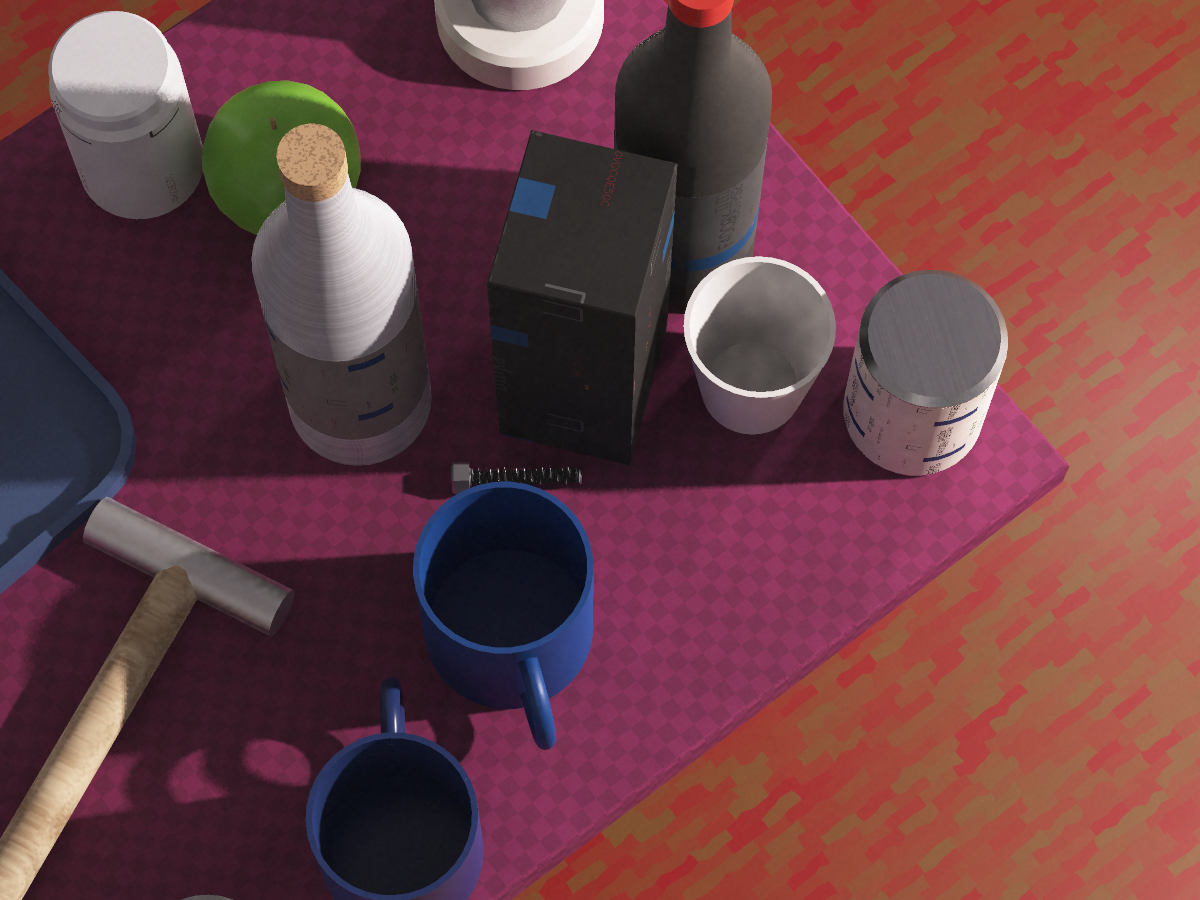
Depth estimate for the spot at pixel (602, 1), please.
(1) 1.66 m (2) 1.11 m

(1) 1.66 m

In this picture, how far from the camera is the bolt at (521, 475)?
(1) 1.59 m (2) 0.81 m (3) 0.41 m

(1) 1.59 m

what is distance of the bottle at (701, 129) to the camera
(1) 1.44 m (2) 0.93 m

(1) 1.44 m

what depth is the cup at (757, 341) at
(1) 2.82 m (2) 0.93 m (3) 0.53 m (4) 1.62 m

(4) 1.62 m

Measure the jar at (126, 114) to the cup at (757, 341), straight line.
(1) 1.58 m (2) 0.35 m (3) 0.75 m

(2) 0.35 m

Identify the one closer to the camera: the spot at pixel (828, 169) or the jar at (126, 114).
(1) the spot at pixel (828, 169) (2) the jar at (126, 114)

(2) the jar at (126, 114)

